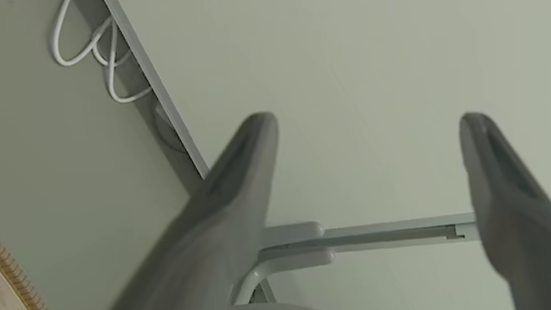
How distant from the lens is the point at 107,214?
82.9 cm

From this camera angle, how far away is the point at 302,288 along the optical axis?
1.132m

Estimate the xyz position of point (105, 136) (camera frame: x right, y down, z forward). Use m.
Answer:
(-0.257, -0.032, 0.837)

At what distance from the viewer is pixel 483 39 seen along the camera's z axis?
65.9cm

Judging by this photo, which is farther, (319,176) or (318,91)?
(319,176)

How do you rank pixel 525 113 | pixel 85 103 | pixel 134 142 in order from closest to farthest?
pixel 525 113
pixel 85 103
pixel 134 142

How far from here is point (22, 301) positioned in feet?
1.611

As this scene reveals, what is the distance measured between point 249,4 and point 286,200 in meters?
0.391

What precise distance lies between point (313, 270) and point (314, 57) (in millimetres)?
517

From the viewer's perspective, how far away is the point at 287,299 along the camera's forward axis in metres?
1.165

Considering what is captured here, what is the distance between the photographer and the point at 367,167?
0.864m

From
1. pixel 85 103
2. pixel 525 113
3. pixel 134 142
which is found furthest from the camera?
pixel 134 142

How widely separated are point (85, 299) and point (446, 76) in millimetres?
602

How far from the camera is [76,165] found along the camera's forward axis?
0.782m

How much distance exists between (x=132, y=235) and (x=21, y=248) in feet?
0.670

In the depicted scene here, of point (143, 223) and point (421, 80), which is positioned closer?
point (421, 80)

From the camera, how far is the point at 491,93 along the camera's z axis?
710 millimetres

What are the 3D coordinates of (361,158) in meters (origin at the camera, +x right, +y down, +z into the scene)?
(0.149, 0.007, 0.852)

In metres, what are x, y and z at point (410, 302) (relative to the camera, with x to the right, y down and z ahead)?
(0.295, 0.322, 1.082)

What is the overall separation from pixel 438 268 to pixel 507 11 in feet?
1.872

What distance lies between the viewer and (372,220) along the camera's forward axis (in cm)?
94.7

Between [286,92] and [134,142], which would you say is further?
[134,142]

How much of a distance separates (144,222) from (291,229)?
0.268 m
